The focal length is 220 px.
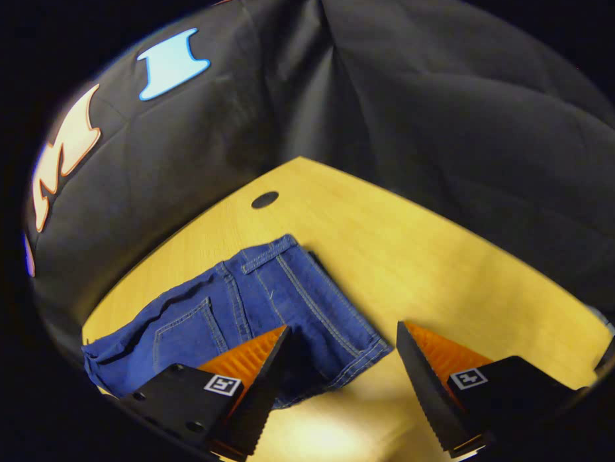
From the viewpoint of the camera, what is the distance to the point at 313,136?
0.577 m

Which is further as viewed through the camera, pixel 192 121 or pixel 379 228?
pixel 192 121

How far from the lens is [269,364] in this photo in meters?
0.087

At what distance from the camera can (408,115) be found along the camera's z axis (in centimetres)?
44.6

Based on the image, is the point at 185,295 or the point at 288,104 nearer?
the point at 185,295

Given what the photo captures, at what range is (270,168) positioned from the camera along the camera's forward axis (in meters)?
0.561

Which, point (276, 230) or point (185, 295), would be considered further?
point (276, 230)

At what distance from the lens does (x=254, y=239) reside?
0.301 metres

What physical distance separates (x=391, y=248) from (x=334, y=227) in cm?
8.3

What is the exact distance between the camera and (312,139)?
58.2 centimetres

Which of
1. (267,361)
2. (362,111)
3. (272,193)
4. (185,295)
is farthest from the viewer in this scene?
(362,111)

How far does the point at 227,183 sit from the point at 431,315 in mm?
522

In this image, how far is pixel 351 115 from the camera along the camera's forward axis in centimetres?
58.8

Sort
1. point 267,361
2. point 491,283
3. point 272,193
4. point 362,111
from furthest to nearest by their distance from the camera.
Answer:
point 362,111
point 272,193
point 491,283
point 267,361

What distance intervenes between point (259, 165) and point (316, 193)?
0.267 metres

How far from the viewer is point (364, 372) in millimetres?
119

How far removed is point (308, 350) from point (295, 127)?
1.939 feet

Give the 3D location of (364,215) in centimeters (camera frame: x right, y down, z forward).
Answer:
(7.4, -2.3, 26.9)

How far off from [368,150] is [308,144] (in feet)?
0.644

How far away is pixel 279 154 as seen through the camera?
554 millimetres

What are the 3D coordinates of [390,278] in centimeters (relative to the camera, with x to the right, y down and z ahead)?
(7.7, 5.1, 18.3)

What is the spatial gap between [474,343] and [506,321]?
40 mm

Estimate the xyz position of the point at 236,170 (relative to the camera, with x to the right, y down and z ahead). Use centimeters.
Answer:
(-18.6, -17.4, 50.4)
